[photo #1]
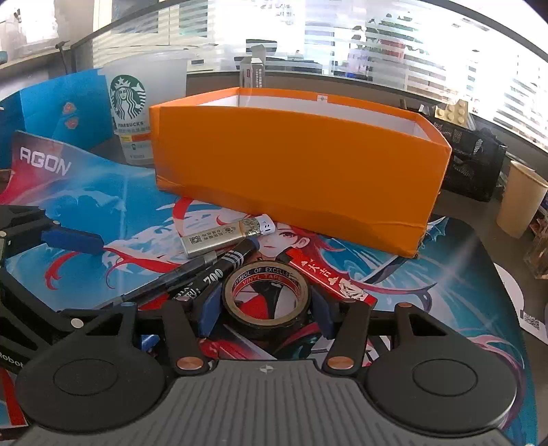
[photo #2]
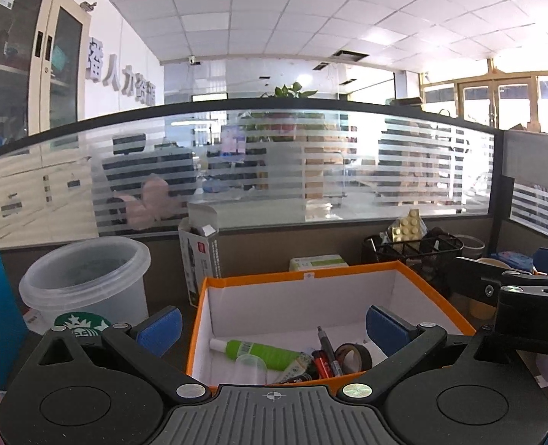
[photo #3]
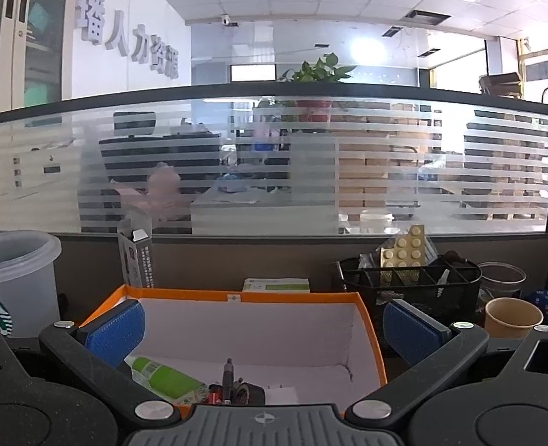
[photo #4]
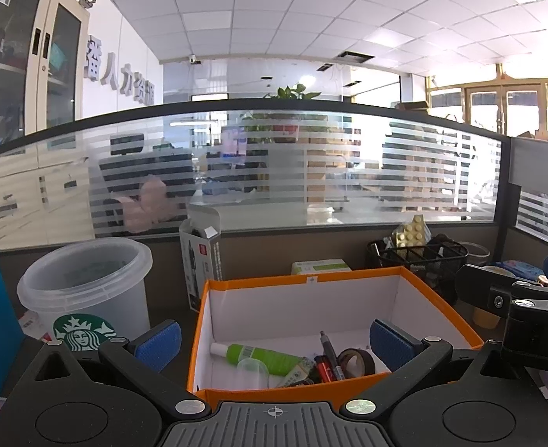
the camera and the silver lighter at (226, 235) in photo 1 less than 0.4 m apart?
Yes
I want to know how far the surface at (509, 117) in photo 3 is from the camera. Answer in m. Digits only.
0.479
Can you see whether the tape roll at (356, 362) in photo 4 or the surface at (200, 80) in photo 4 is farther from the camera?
surface at (200, 80) in photo 4
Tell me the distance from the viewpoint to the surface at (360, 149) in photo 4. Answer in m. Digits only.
0.483
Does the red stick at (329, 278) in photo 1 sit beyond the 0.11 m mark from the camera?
Yes
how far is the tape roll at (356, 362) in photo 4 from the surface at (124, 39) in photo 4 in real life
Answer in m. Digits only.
3.479
